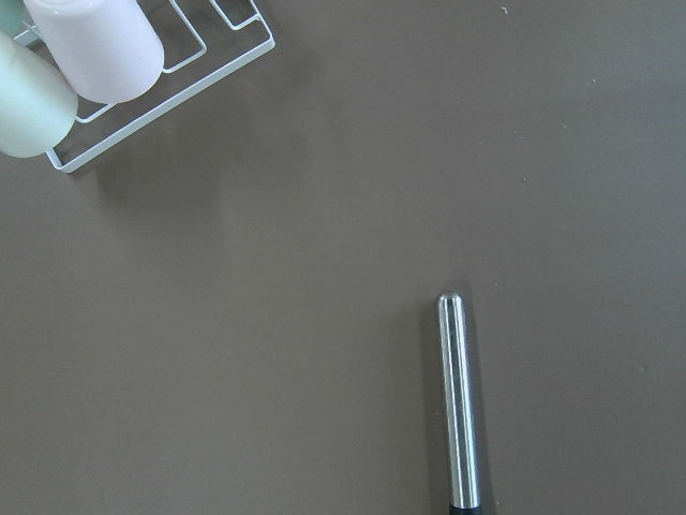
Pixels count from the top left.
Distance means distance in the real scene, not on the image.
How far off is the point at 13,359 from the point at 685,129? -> Approx. 63.5 cm
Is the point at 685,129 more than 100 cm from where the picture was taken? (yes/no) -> No
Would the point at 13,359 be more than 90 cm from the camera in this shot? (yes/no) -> No
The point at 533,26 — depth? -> Approx. 44.8 cm
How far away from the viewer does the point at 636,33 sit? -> Approx. 44.3 cm
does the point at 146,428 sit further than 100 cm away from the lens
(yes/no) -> No
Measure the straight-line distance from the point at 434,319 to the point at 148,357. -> Approx. 25.6 cm
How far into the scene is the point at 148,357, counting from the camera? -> Approx. 44.5 cm
